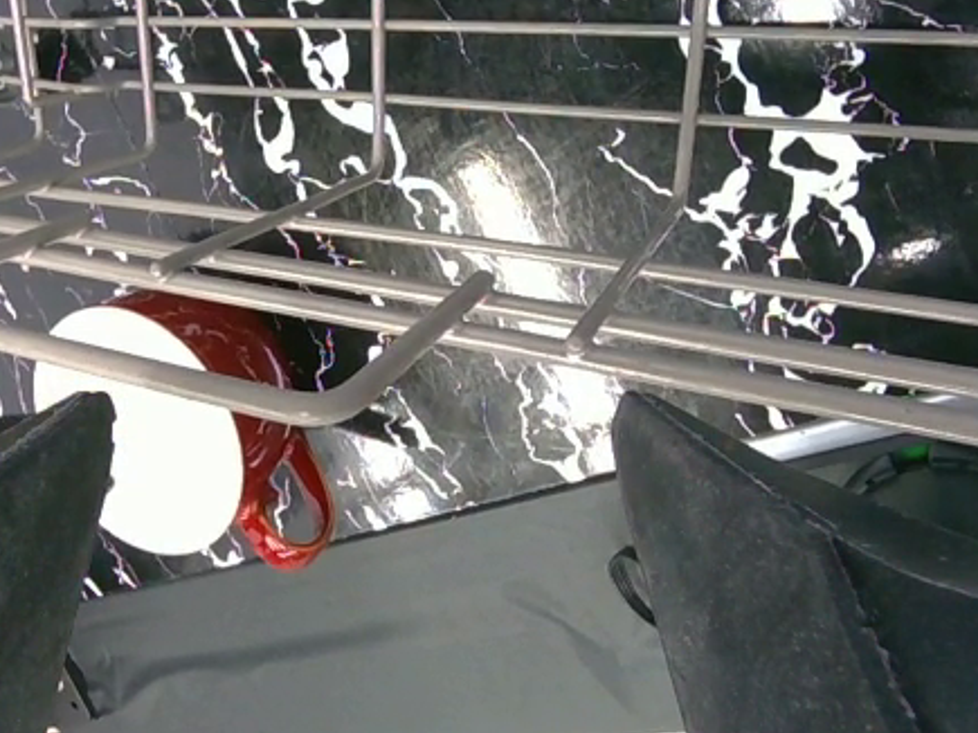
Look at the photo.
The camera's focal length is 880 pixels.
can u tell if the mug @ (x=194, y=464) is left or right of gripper left
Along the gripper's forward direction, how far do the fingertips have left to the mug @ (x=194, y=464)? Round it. Approximately 0.09 m.
